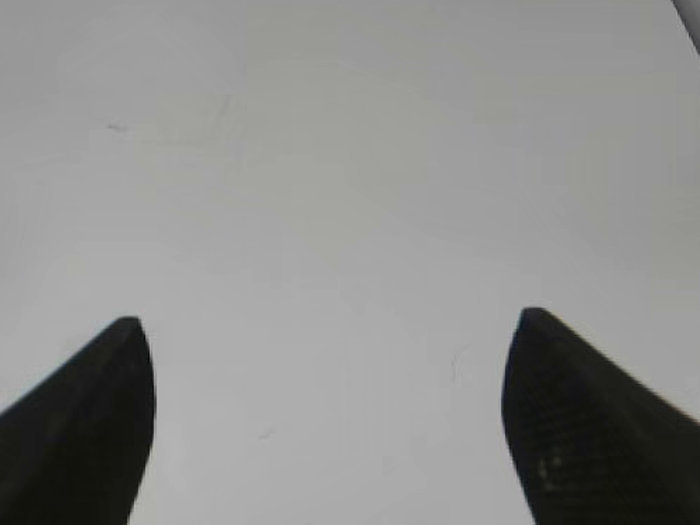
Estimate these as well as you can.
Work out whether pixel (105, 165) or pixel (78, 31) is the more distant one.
pixel (78, 31)
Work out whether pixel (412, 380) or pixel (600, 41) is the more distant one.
pixel (600, 41)
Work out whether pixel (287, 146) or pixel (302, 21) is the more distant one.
pixel (302, 21)
